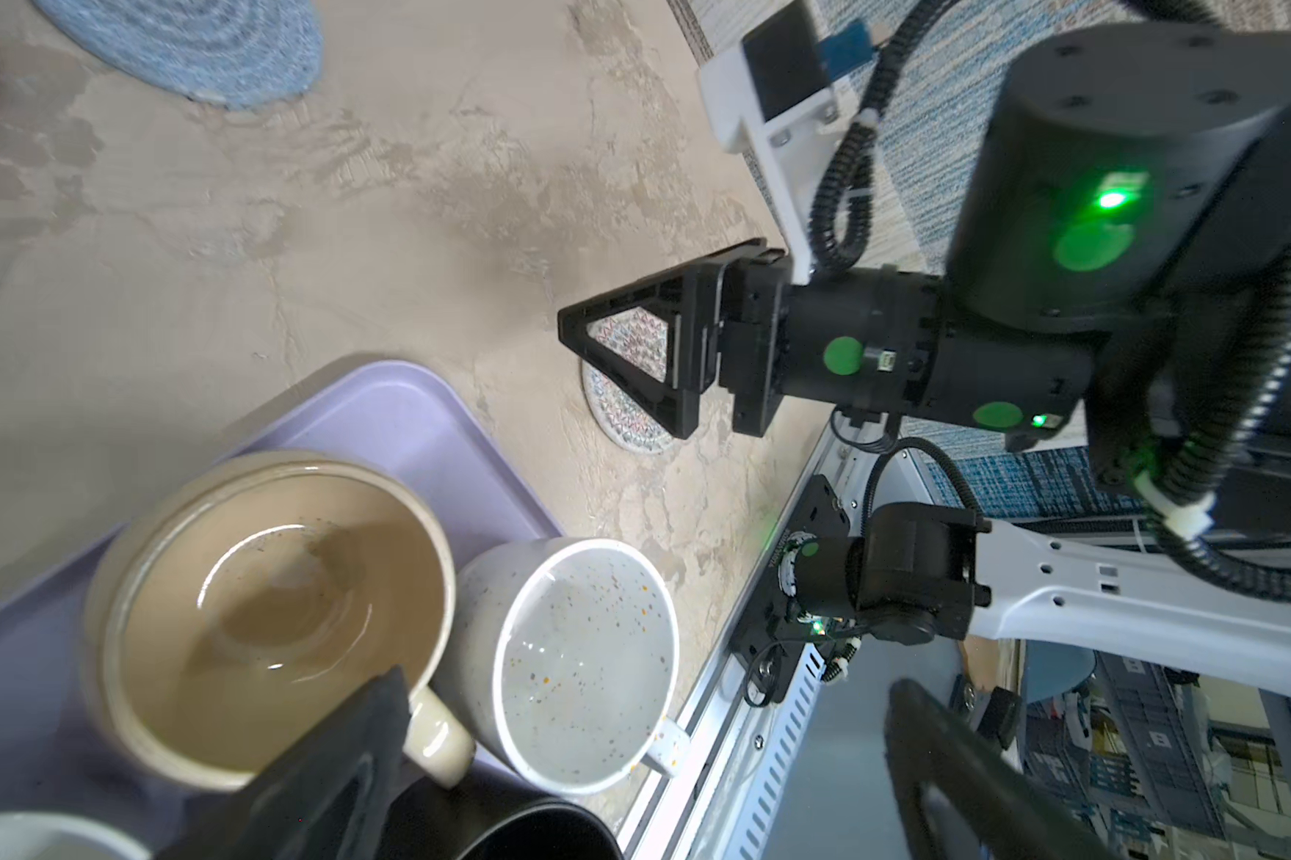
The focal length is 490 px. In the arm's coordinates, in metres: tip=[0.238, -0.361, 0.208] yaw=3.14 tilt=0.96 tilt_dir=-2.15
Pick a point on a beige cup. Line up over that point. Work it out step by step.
Beige cup: pixel (277, 585)
Spot straight below the gripper: (453, 655)
Offset right in the image ≈ -0.049 m
Offset up in the image ≈ 0.023 m
Image right, in the arm's axes = (cos(yaw), sin(yaw)) = (cos(3.14), sin(3.14)) = (-1.000, 0.002)
Image up, in the arm's axes = (-sin(yaw), cos(yaw)) = (-0.002, -1.000)
Move = offset right × image right + offset up × image up = -0.049 × (-1.000, 0.002) + 0.023 × (-0.002, -1.000) = (0.049, -0.023) m
Goal = tip + move = (0.238, -0.361) + (0.049, -0.023) = (0.287, -0.384) m
Length of the move = √(0.049² + (-0.023)²) = 0.054 m
Lined up before moving (within 0.02 m)? 0.054 ≥ 0.02, so no
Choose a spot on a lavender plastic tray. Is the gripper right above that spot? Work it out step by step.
Lavender plastic tray: pixel (390, 420)
Spot straight below the gripper: (453, 655)
Offset right in the image ≈ -0.014 m
Offset up in the image ≈ 0.098 m
Image right, in the arm's axes = (cos(yaw), sin(yaw)) = (cos(3.14), sin(3.14)) = (-1.000, 0.002)
Image up, in the arm's axes = (-sin(yaw), cos(yaw)) = (-0.002, -1.000)
Move = offset right × image right + offset up × image up = -0.014 × (-1.000, 0.002) + 0.098 × (-0.002, -1.000) = (0.014, -0.098) m
Goal = tip + move = (0.238, -0.361) + (0.014, -0.098) = (0.252, -0.459) m
Length of the move = √(0.014² + (-0.098)²) = 0.099 m
Lined up (within 0.02 m)? 0.099 ≥ 0.02, so no
